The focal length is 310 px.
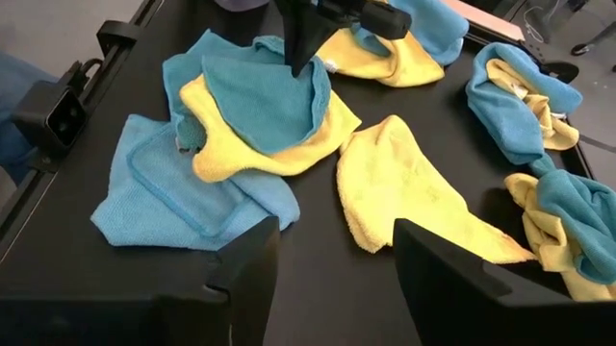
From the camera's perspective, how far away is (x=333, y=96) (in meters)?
0.394

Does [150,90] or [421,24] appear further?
[421,24]

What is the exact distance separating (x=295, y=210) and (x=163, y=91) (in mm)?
205

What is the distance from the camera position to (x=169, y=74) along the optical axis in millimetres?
328

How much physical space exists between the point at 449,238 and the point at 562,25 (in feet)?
12.880

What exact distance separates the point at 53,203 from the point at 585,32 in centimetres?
446.4

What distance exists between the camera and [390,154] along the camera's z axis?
40.8 cm

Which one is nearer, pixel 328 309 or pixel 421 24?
pixel 328 309

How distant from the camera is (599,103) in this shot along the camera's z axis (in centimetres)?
258.7

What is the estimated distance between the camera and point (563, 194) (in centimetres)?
39.2

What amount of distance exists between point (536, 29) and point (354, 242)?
352.3 centimetres

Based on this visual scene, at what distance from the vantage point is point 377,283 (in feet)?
1.080

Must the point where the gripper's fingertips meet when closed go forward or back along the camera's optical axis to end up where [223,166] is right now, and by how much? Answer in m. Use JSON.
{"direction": "forward", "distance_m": 0.160}

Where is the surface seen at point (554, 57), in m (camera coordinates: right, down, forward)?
(2.140, -1.028, 2.695)

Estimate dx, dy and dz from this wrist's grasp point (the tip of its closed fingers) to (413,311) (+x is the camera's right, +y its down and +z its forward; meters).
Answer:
(0.019, 0.021, -0.020)

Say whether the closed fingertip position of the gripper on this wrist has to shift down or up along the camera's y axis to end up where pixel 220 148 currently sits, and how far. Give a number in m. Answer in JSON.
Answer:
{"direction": "up", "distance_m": 0.042}

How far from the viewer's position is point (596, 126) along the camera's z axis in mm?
2381

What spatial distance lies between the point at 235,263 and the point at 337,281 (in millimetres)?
266

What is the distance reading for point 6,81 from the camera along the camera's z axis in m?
0.540

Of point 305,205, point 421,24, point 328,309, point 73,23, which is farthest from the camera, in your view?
point 73,23

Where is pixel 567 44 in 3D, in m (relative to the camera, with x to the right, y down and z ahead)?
(2.417, -1.222, 2.896)

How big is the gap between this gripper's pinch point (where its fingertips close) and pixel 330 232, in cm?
23.5

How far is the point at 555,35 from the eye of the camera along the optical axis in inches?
115.18

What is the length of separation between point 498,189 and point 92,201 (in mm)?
509

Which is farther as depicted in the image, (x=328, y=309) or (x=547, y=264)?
(x=547, y=264)

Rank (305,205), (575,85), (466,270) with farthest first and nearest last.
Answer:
1. (575,85)
2. (305,205)
3. (466,270)

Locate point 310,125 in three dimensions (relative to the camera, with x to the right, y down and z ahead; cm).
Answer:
(0.0, -5.2, 33.2)
